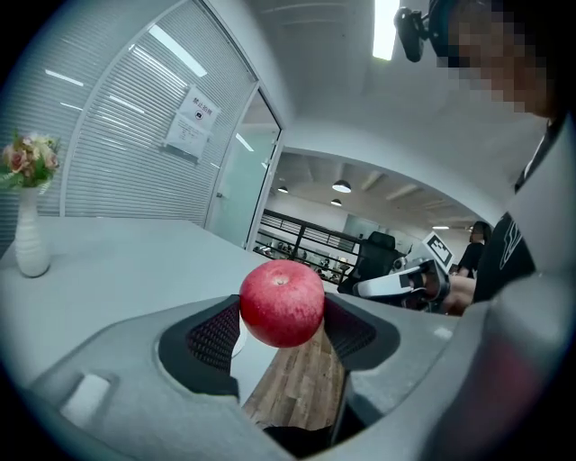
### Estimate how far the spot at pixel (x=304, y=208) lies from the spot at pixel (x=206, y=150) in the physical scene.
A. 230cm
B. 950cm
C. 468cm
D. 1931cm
C.

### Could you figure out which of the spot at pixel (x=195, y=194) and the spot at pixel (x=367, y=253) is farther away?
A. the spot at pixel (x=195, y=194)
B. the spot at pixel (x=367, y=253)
B.

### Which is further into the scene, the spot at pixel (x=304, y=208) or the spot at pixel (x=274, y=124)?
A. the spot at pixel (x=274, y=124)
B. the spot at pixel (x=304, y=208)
B.

